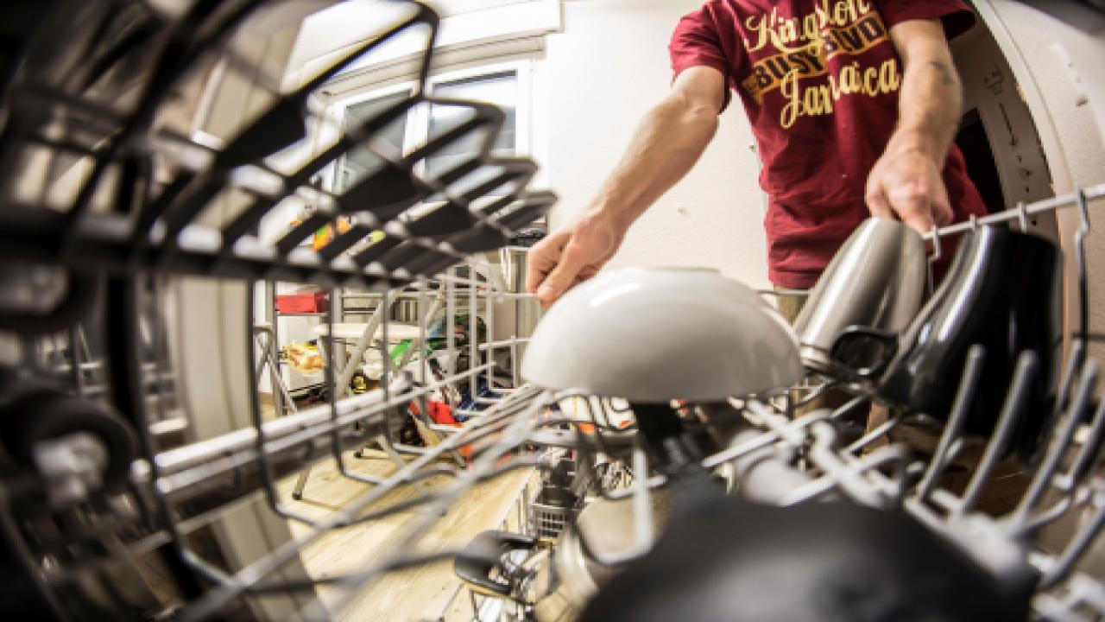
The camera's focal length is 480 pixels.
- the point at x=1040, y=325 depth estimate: 24.8 centimetres.
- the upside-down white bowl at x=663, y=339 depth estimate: 23.6 centimetres.
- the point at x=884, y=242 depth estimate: 32.5 centimetres.
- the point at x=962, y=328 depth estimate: 24.8 centimetres.
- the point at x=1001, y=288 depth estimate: 24.9 centimetres.
